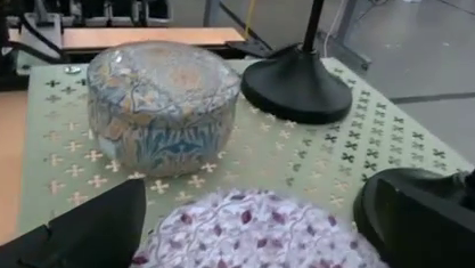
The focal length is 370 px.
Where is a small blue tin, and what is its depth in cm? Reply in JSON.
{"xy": [164, 83], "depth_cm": 13.3}
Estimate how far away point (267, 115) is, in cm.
20.0
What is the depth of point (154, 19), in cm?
213.9
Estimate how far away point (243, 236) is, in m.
0.081
